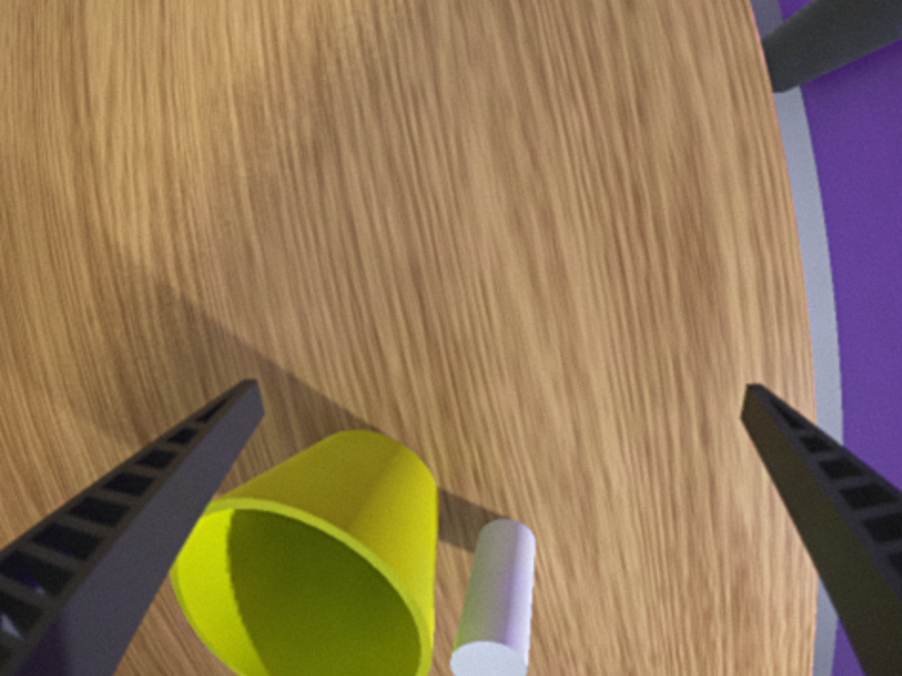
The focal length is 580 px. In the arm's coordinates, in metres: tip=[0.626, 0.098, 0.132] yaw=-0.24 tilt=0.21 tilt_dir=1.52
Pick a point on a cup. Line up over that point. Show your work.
Cup: at (314, 583)
Where the gripper would land: (521, 320)
Gap right in the picture ≈ -0.077 m
Gap up in the picture ≈ -0.097 m
Picture right, in the arm's axes = (cos(yaw), sin(yaw)) = (cos(-0.24), sin(-0.24)) = (0.971, -0.238)
Picture up, in the arm's axes = (-sin(yaw), cos(yaw)) = (0.238, 0.971)
Move = gap right × picture right + gap up × picture up = -0.077 × (0.971, -0.238) + (-0.097) × (0.238, 0.971) = (-0.098, -0.076) m
Goal = tip + move = (0.626, 0.098) + (-0.098, -0.076) = (0.528, 0.022) m
Length of the move = √((-0.098)² + (-0.076)²) = 0.124 m
Lined up already (within 0.02 m)? 0.124 ≥ 0.02, so no
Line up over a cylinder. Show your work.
Cylinder: at (496, 610)
Where the gripper would land: (521, 320)
Gap right in the picture ≈ -0.005 m
Gap up in the picture ≈ -0.080 m
Picture right, in the arm's axes = (cos(yaw), sin(yaw)) = (cos(-0.24), sin(-0.24)) = (0.971, -0.238)
Picture up, in the arm's axes = (-sin(yaw), cos(yaw)) = (0.238, 0.971)
Move = gap right × picture right + gap up × picture up = -0.005 × (0.971, -0.238) + (-0.080) × (0.238, 0.971) = (-0.024, -0.076) m
Goal = tip + move = (0.626, 0.098) + (-0.024, -0.076) = (0.602, 0.022) m
Length of the move = √((-0.024)² + (-0.076)²) = 0.080 m
Lined up already (within 0.02 m)? 0.080 ≥ 0.02, so no
